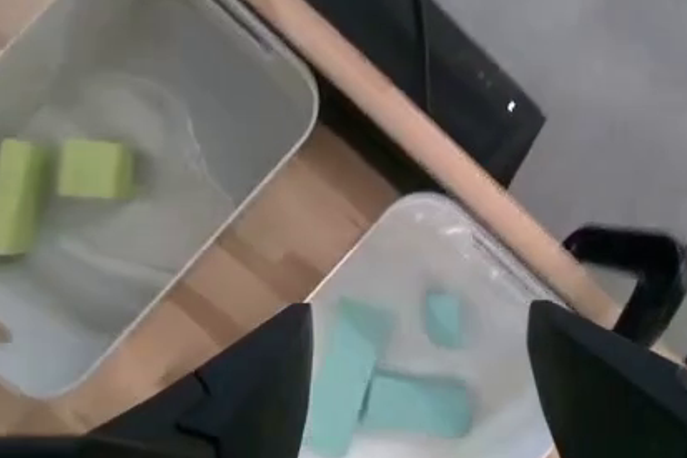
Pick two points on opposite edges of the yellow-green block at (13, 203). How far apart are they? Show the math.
True span ≈ 6.2 cm
Edges: (3, 254), (27, 142)
Span in pixels = √((27 − 3)² + (254 − 142)²) = 115 px
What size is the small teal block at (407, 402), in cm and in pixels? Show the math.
True span ≈ 6.6 cm
Edges: (365, 398), (471, 410)
Span in pixels = √((471 − 365)² + (410 − 398)²) = 107 px
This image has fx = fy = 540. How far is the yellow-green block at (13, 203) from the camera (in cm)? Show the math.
Distance = focal length × true span ÷ span in pixels = 540 × 6.2 ÷ 115 = 29.1 cm
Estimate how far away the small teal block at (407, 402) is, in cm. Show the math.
Distance = focal length × true span ÷ span in pixels = 540 × 6.6 ÷ 107 = 33.3 cm
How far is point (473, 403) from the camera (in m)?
0.34
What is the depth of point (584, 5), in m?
1.24
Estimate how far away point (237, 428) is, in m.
0.07
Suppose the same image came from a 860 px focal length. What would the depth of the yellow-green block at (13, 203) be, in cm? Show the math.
Distance = focal length × true span ÷ span in pixels = 860 × 6.2 ÷ 115 = 46.4 cm
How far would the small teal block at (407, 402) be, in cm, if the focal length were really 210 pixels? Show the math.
Distance = focal length × true span ÷ span in pixels = 210 × 6.6 ÷ 107 = 13.0 cm
